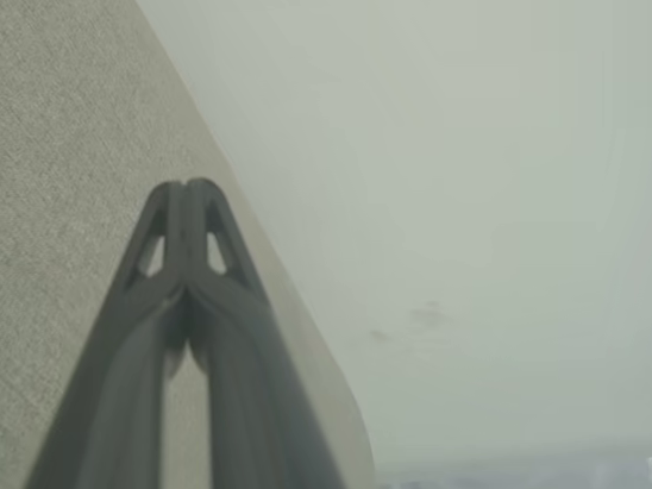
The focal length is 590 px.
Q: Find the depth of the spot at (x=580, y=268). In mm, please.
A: 922
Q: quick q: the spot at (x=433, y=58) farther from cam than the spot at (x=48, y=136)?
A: Yes
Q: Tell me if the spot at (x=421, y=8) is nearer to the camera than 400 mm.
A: No
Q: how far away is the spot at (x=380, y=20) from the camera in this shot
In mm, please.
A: 624
